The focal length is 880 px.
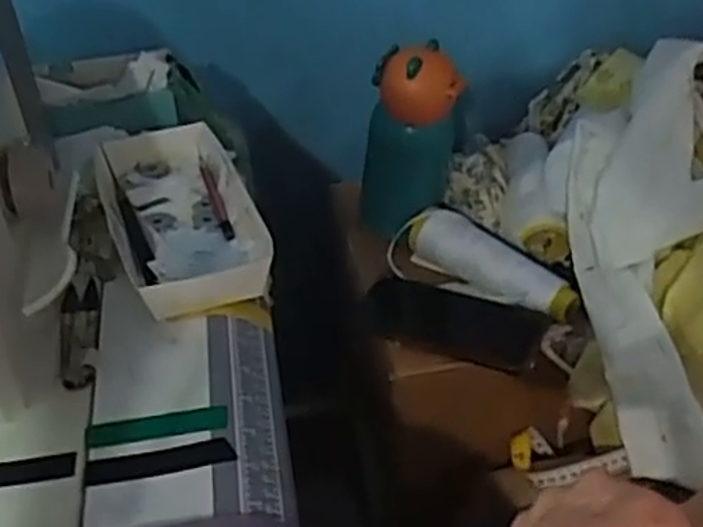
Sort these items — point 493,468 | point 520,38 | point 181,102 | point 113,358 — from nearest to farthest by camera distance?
point 113,358 → point 181,102 → point 493,468 → point 520,38

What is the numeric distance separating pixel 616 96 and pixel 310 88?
41.3cm

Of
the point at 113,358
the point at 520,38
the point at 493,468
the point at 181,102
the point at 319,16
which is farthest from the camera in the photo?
the point at 520,38

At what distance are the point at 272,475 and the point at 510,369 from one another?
344 millimetres

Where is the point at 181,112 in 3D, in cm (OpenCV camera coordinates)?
(-14.7, -13.1, 75.9)

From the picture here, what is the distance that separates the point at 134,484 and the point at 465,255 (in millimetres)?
489

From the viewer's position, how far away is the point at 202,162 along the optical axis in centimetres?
70.3

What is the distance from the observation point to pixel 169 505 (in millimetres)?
450

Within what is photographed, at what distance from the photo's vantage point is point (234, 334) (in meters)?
0.575

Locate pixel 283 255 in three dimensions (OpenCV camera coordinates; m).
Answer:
(-0.087, -0.010, 1.133)

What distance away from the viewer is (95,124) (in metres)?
0.745

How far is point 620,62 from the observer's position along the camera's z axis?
934 millimetres

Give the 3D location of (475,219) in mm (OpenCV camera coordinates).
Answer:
(131, -47, 933)

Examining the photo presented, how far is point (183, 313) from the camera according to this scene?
56.8 cm

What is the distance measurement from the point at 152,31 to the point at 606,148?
1.683 feet

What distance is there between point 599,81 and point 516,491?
44.5cm

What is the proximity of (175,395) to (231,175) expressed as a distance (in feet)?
0.652

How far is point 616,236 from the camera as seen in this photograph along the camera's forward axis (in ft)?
2.492

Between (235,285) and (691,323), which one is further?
(691,323)

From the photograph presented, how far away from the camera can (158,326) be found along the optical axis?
57.0cm

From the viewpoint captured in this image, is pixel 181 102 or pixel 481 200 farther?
pixel 481 200

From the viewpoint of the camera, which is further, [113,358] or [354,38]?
[354,38]

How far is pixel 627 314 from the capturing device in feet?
2.473
